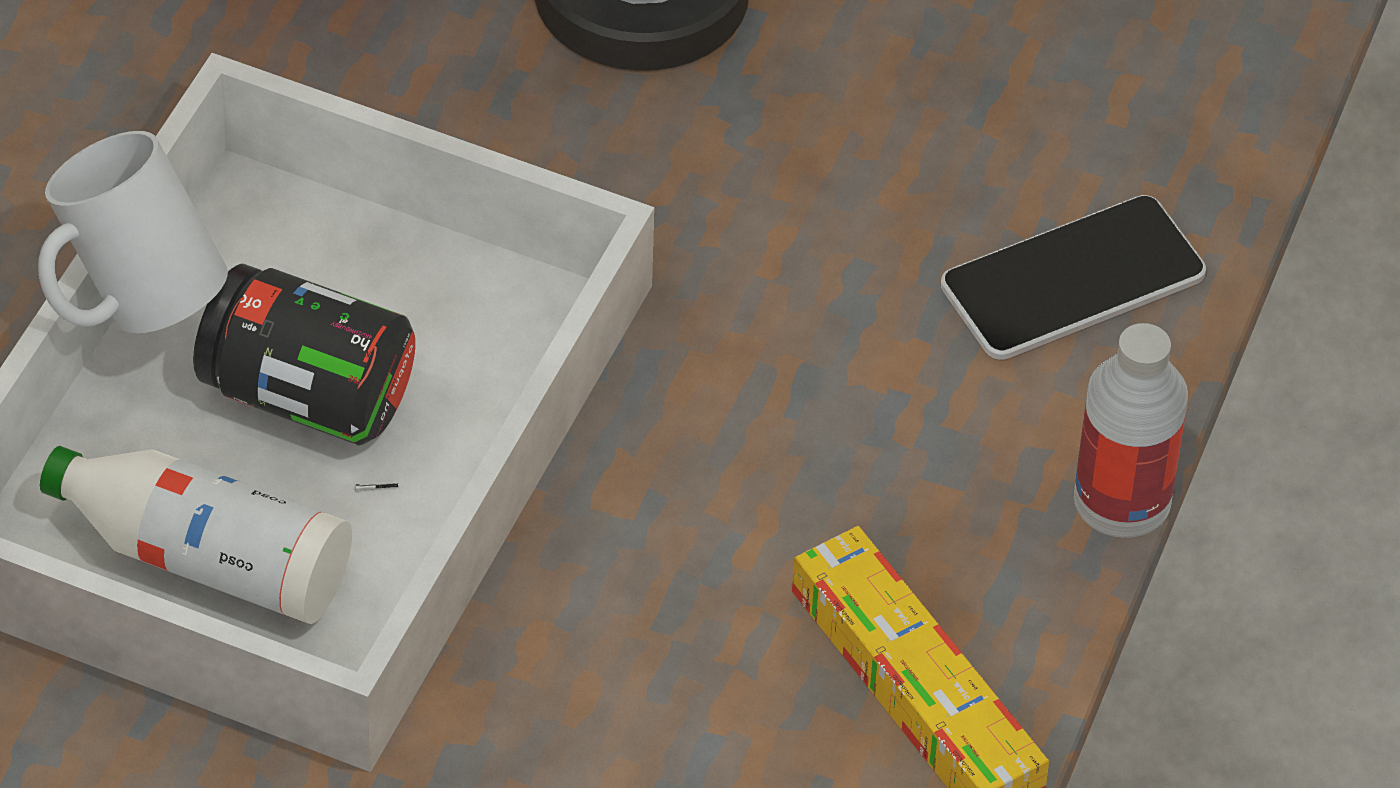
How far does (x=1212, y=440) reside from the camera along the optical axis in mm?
4128

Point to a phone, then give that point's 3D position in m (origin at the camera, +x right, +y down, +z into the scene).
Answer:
[1072, 277], at (0.230, -0.072, 3.329)

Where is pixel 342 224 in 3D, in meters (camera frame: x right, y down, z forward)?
(-0.222, -0.105, 3.347)

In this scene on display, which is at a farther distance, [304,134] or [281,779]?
[304,134]

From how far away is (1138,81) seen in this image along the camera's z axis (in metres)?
3.443

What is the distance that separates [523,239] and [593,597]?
26.5cm

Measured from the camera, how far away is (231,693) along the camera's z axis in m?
3.094

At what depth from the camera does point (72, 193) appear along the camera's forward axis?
10.521 feet

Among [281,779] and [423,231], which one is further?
[423,231]

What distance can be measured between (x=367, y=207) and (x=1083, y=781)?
85.0cm

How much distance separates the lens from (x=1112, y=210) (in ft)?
11.036

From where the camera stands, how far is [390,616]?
3.071 metres

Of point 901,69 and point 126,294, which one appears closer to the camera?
point 126,294

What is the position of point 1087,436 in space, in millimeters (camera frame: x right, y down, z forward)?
(228, 25, 3169)

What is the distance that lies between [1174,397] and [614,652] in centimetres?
35.9

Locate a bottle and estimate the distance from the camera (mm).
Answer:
(1131, 436), 3139 mm

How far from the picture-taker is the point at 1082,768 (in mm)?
3934

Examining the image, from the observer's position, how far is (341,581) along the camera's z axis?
10.416 feet

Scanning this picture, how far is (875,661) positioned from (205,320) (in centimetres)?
45.2
